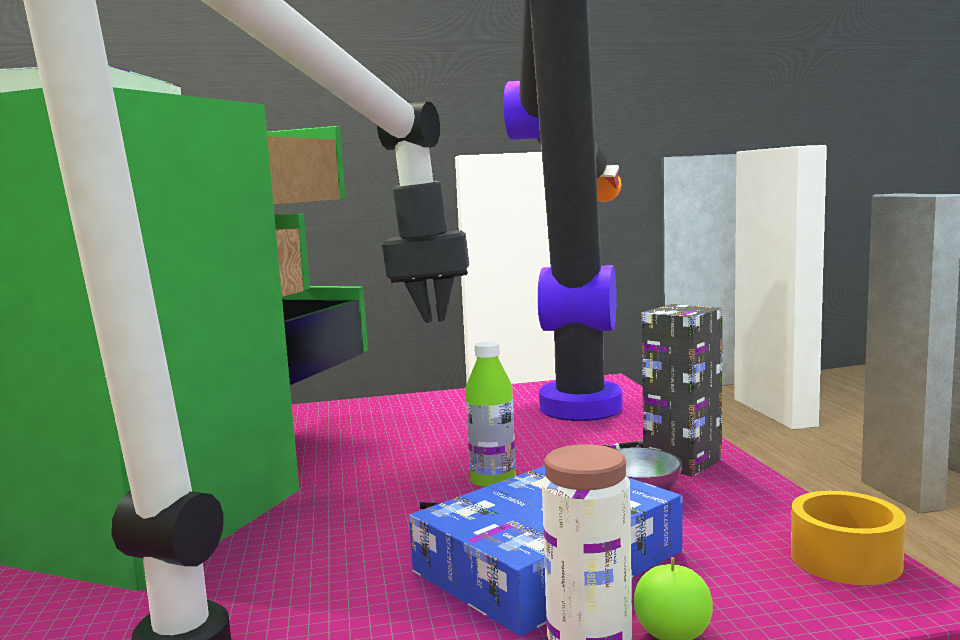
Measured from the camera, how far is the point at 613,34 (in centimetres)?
333.0

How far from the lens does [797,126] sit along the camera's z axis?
3642 millimetres

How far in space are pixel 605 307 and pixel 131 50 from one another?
7.870 ft

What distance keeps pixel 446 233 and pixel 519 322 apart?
1392mm

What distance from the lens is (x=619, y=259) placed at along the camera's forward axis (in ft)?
11.471

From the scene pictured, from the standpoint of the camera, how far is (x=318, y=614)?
0.685 meters

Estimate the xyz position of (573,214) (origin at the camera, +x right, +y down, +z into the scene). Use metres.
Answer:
(0.133, -0.150, 1.128)

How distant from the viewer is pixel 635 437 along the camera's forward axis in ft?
3.624

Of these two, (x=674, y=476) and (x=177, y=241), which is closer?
(x=177, y=241)

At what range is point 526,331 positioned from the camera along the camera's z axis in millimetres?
2378

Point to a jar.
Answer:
[587,544]

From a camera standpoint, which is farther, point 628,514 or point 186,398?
point 186,398

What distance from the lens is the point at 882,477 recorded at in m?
2.399

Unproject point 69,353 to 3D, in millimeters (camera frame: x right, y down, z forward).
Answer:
(-371, 30, 718)

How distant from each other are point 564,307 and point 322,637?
64.8 centimetres

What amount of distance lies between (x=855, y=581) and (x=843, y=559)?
0.022 m

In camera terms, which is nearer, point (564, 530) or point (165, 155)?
point (564, 530)

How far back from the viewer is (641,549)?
72.5 centimetres
